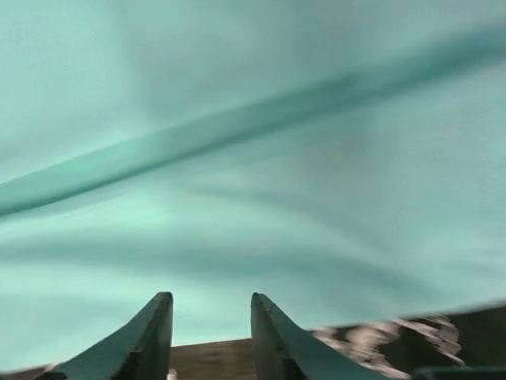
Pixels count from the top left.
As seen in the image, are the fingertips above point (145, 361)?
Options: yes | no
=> yes
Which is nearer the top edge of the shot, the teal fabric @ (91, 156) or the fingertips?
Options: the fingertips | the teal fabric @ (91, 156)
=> the teal fabric @ (91, 156)
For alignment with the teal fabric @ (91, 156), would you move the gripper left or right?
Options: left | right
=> left
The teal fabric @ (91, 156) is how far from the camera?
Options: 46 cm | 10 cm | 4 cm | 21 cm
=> 21 cm
